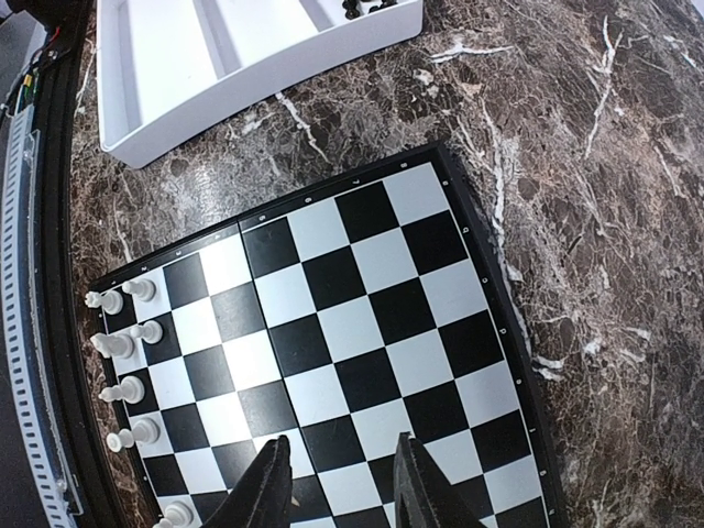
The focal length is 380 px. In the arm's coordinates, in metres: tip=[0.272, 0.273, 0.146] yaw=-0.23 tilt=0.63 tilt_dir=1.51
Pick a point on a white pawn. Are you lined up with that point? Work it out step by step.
White pawn: pixel (130, 391)
Going straight down, the gripper lands at: (369, 390)
Offset right in the image ≈ -0.162 m
Offset up in the image ≈ -0.010 m
Image right, in the arm's axes = (cos(yaw), sin(yaw)) = (cos(-0.23), sin(-0.23)) = (0.974, -0.228)
Image up, in the arm's axes = (-sin(yaw), cos(yaw)) = (0.228, 0.974)
Move = offset right × image right + offset up × image up = -0.162 × (0.974, -0.228) + (-0.010) × (0.228, 0.974) = (-0.160, 0.027) m
New position = tip + move = (0.272, 0.273) + (-0.160, 0.027) = (0.112, 0.300) m
Length of the move = √((-0.160)² + 0.027²) = 0.162 m
Lined up (within 0.02 m)? 0.162 ≥ 0.02, so no
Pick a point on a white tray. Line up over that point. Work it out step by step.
White tray: pixel (184, 63)
Going straight down, the gripper lands at: (369, 390)
Offset right in the image ≈ -0.160 m
Offset up in the image ≈ 0.265 m
Image right, in the arm's axes = (cos(yaw), sin(yaw)) = (cos(-0.23), sin(-0.23)) = (0.974, -0.228)
Image up, in the arm's axes = (-sin(yaw), cos(yaw)) = (0.228, 0.974)
Move = offset right × image right + offset up × image up = -0.160 × (0.974, -0.228) + 0.265 × (0.228, 0.974) = (-0.095, 0.295) m
New position = tip + move = (0.272, 0.273) + (-0.095, 0.295) = (0.177, 0.568) m
Length of the move = √((-0.095)² + 0.295²) = 0.310 m
Lined up before the move (within 0.02 m)? 0.310 ≥ 0.02, so no
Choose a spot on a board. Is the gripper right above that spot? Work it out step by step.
Board: pixel (338, 319)
Going straight down, the gripper lands at: (369, 390)
Offset right in the image ≈ -0.018 m
Offset up in the image ≈ 0.042 m
Image right, in the arm's axes = (cos(yaw), sin(yaw)) = (cos(-0.23), sin(-0.23)) = (0.974, -0.228)
Image up, in the arm's axes = (-sin(yaw), cos(yaw)) = (0.228, 0.974)
Move = offset right × image right + offset up × image up = -0.018 × (0.974, -0.228) + 0.042 × (0.228, 0.974) = (-0.008, 0.045) m
New position = tip + move = (0.272, 0.273) + (-0.008, 0.045) = (0.264, 0.318) m
Length of the move = √((-0.008)² + 0.045²) = 0.046 m
Lined up (within 0.02 m)? 0.046 ≥ 0.02, so no
